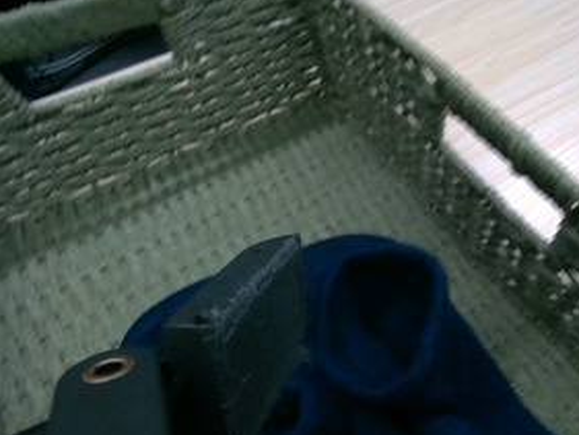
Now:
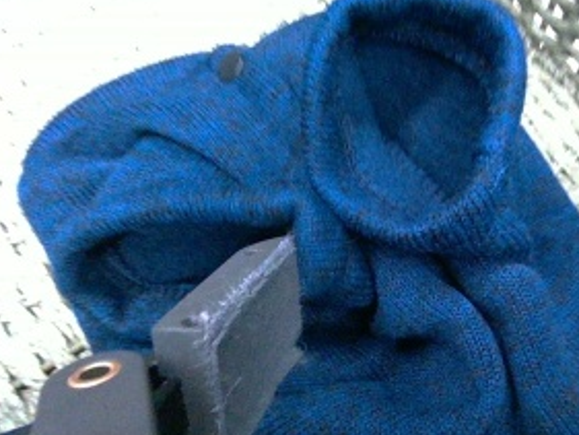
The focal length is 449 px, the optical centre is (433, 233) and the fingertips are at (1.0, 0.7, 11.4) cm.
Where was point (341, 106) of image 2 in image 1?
[337, 312]
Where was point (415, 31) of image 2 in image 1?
[387, 267]
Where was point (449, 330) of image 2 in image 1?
out of view
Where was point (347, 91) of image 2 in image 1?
[338, 306]
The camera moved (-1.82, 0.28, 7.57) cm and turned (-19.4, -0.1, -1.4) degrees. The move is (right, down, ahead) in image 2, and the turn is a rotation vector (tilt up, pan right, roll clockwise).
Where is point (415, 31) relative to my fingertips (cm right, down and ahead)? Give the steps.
Same point in image 1: (387, 267)
Lens distortion: small
Without the rotation = (387, 267) rotated by (19.4, 0.1, 1.4) degrees = (387, 111)
Parallax in y = 111 - 31 = 80 px
Pixels from centre = 111 - 233 = -122 px
Depth = (focal length * move down - pixels from centre * move ahead) / parallax = (449 * 0.28 - (-122) * 7.57) / 80 = (125.72 - (-923.54)) / 80 = 1049.26 / 80 = 13.1 cm
Right of the camera = (x - centre x) * depth / focal length = (415 - 433) * 13.1 / 449 = -0.5 cm
Down from the camera = (y - centre y) * depth / focal length = (31 - 233) * 13.1 / 449 = -5.9 cm
Offset = (right, down, depth) - fingertips = (-0.5, -5.9, 13.1) - (1.0, 0.7, 11.4) = (-1.5, -6.6, 1.7) cm
Would the fingertips close on that exact spot? no
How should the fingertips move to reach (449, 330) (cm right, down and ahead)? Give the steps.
Same point in image 1: out of view, so can't triangulate
Depth: about 12.0 cm
Right of the camera = (x - centre x) * depth / focal length = (449 - 433) * 12.0 / 449 = 0.4 cm
Down from the camera = (y - centre y) * depth / focal length = (330 - 233) * 12.0 / 449 = 2.6 cm
Offset = (right, down, depth) - fingertips = (0.4, 2.6, 12.0) - (1.0, 0.7, 11.4) = (-0.6, 1.9, 0.6) cm
Would the fingertips close on that exact spot? no
